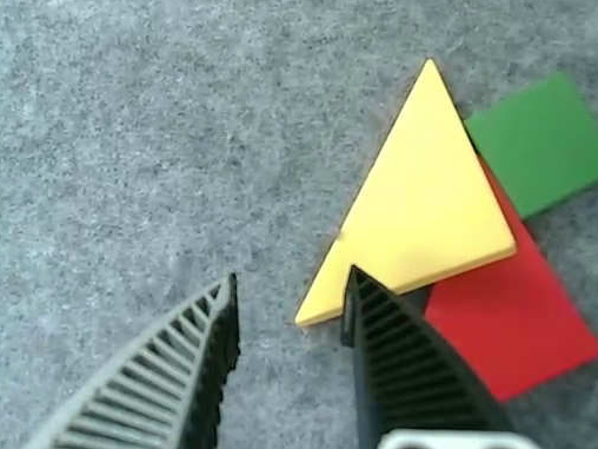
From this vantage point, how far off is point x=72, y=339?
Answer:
180 millimeters
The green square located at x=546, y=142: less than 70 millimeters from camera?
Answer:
no
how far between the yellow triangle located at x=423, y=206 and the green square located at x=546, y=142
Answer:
43 millimeters
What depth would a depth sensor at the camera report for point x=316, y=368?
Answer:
168 millimeters
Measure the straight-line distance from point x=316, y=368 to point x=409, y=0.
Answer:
130 millimeters
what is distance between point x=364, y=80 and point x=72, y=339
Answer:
134 millimeters
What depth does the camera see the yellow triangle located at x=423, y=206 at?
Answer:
158 millimeters
